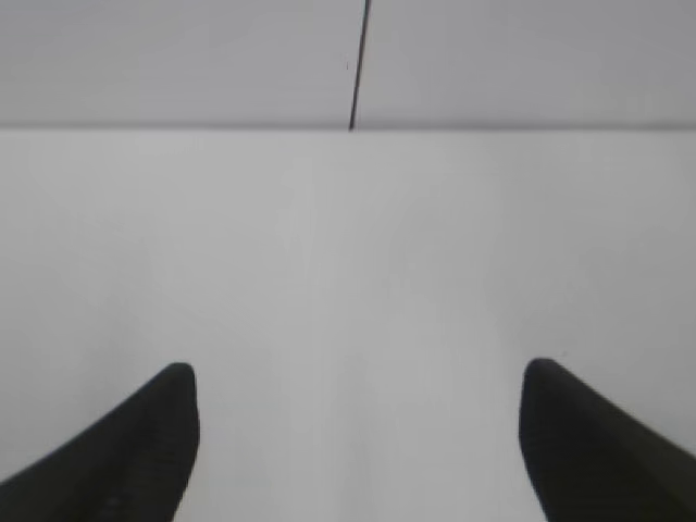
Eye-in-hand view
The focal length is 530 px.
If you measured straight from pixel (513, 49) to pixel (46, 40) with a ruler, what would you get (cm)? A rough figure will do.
32 cm.
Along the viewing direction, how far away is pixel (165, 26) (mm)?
349 mm.
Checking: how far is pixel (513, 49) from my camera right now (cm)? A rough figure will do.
39 cm.
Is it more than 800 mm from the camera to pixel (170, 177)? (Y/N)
N.
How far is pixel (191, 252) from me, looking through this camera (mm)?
348 mm.
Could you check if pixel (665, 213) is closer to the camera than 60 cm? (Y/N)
Y.
